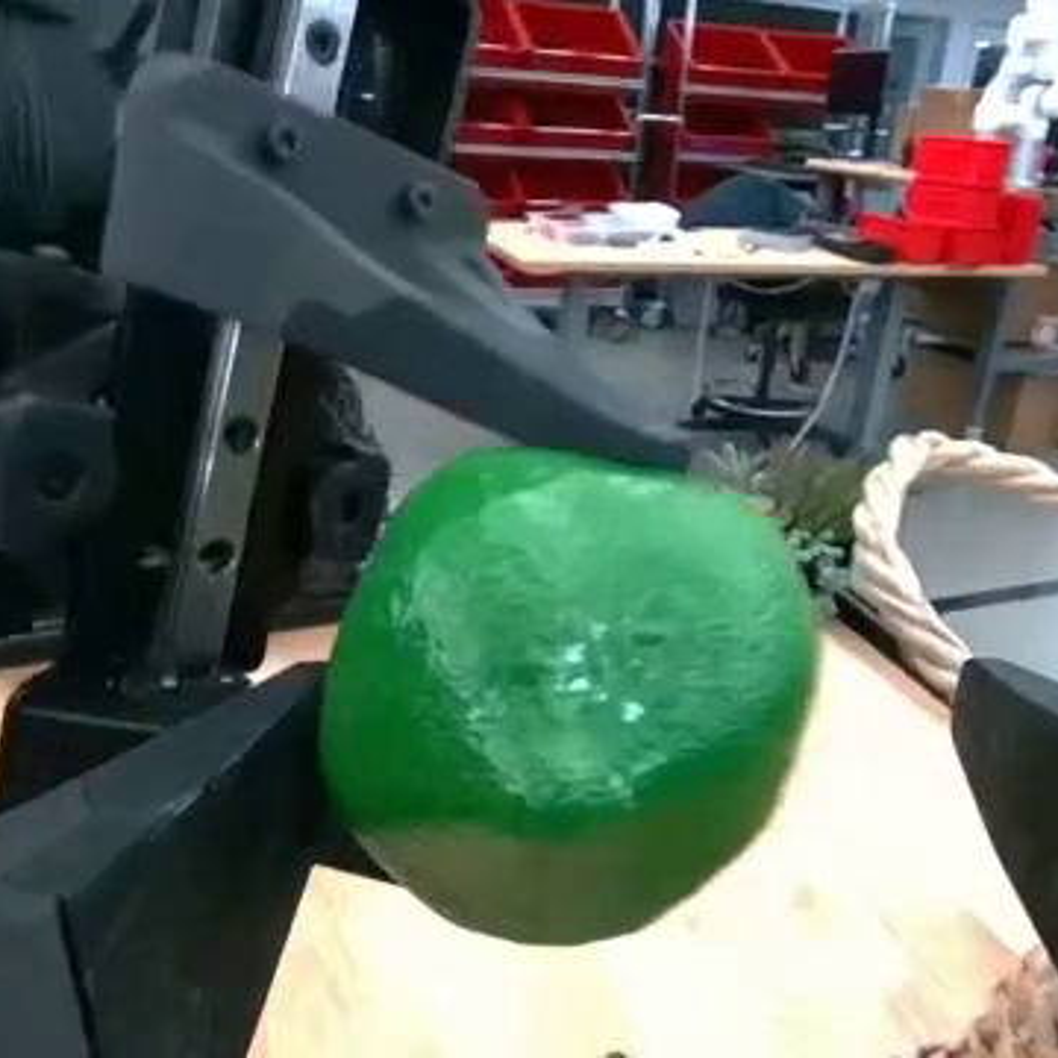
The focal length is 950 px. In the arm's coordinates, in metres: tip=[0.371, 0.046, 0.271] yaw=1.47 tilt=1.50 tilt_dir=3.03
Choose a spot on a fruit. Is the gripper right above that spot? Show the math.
Fruit: pixel (571, 674)
Going straight down, the gripper lands at: (644, 695)
Offset right in the image ≈ -0.010 m
Offset up in the image ≈ -0.024 m, after correcting for the viewing angle (in raw pixels, the point is above the landing spot)
Image right, in the arm's axes = (cos(yaw), sin(yaw)) = (cos(1.47), sin(1.47)) = (0.101, 0.995)
Image up, in the arm's axes = (-sin(yaw), cos(yaw)) = (-0.995, 0.101)
Move = offset right * image right + offset up * image up = -0.010 * (0.101, 0.995) + (-0.024) * (-0.995, 0.101) = (0.023, -0.012) m
Target = tip + move = (0.371, 0.046) + (0.023, -0.012) = (0.394, 0.034) m
Distance to move = sqrt(0.023^2 + (-0.012)^2) = 0.026 m
Lined up (within 0.02 m)? 0.026 >= 0.02, so no
